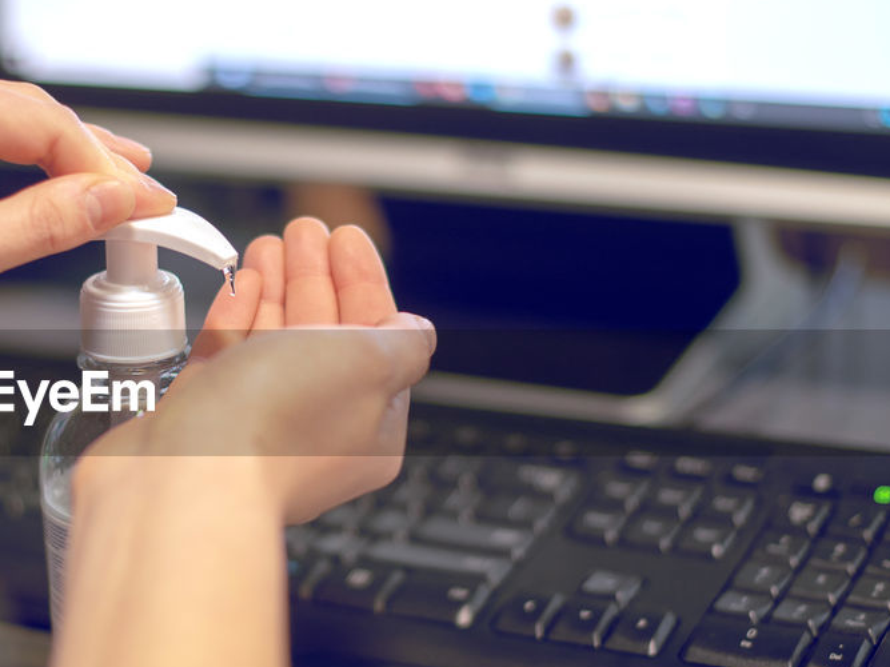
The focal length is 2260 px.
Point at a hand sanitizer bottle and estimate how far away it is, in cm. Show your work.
Position in the image: (123, 356)
Opposite edges: (51, 619), (182, 210)
Size in pixels = sqrt((182 - 51)^2 + (619 - 210)^2) = 429 px
Actual size ≈ 16.0 cm
Depth = focal length * actual size / size in pixels = 2260 * 16.0 / 429 = 84.3 cm
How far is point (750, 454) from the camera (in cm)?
94.6
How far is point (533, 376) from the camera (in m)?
1.153
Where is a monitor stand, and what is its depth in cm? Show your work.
Position in the image: (587, 306)
Opposite edges: (396, 290), (799, 320)
Size in pixels = sqrt((799 - 396)^2 + (320 - 290)^2) = 404 px
Actual size ≈ 21.5 cm
Depth = focal length * actual size / size in pixels = 2260 * 21.5 / 404 = 120.3 cm
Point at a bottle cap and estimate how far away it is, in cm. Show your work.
Position in the image: (147, 290)
Opposite edges: (98, 358), (198, 214)
Size in pixels = sqrt((198 - 98)^2 + (358 - 214)^2) = 175 px
Actual size ≈ 6.5 cm
Depth = focal length * actual size / size in pixels = 2260 * 6.5 / 175 = 83.9 cm
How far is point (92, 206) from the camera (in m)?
0.844
